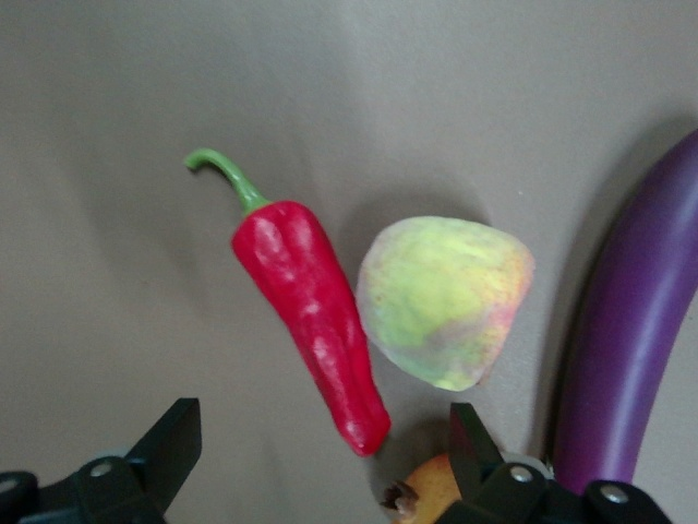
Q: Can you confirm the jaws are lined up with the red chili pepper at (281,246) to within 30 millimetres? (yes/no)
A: No
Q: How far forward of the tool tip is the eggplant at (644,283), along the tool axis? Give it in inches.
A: About 0.9 inches
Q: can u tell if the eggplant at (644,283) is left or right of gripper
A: Right
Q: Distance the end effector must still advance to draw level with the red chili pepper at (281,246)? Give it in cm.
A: About 2.4 centimetres
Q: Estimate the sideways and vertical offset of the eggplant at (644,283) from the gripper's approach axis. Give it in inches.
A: 5.4 inches right, then 2.1 inches up
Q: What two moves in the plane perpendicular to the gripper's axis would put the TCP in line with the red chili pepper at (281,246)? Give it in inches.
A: 0.8 inches left, then 2.7 inches up
